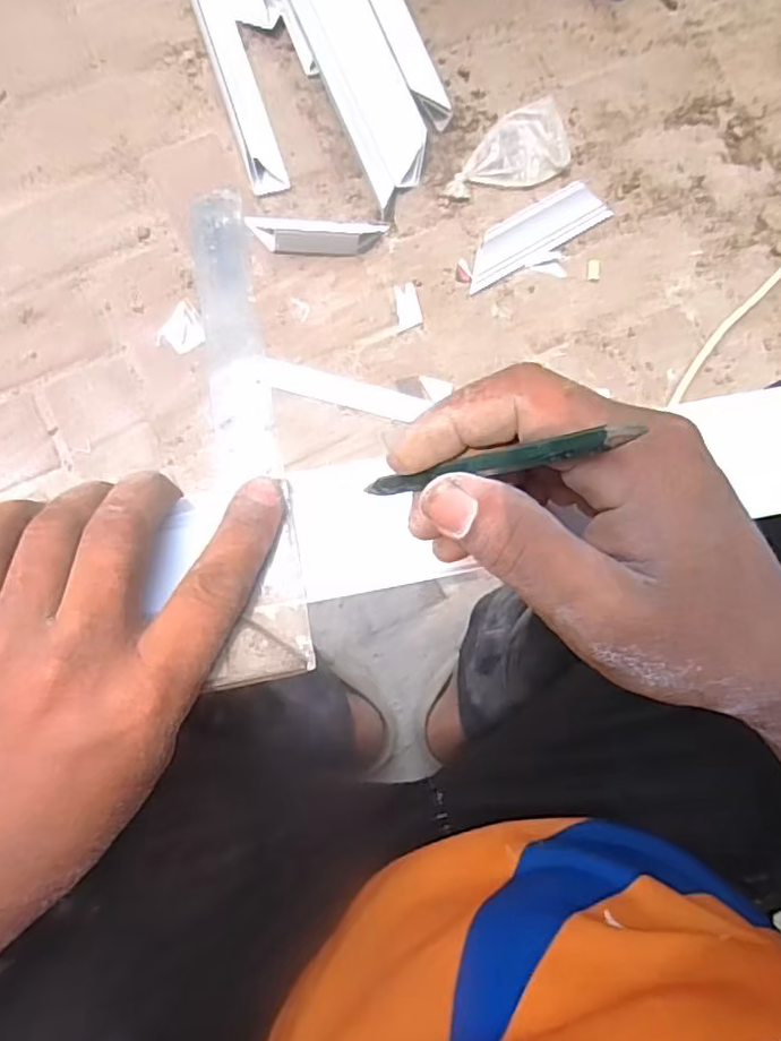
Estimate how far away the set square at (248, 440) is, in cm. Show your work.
Opposite edges: (235, 194), (254, 683)
Real size ≈ 21.9 cm
Size in the image = √((254 − 235)² + (683 − 194)²) = 489 px
Focal length ≈ 680 px
Depth = focal length × real size ÷ size in the image = 680 × 21.9 ÷ 489 = 30.5 cm
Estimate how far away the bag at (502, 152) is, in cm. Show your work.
Opposite edges: (443, 192), (569, 139)
Real size ≈ 17.3 cm
Size in the image = √((569 − 443)² + (192 − 139)²) = 137 px
Depth = focal length × real size ÷ size in the image = 680 × 17.3 ÷ 137 = 85.9 cm
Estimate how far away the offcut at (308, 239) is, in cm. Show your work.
Opposite edges: (245, 221), (388, 230)
Real size ≈ 16.9 cm
Size in the image = √((388 − 245)² + (230 − 221)²) = 143 px
Depth = focal length × real size ÷ size in the image = 680 × 16.9 ÷ 143 = 80.4 cm
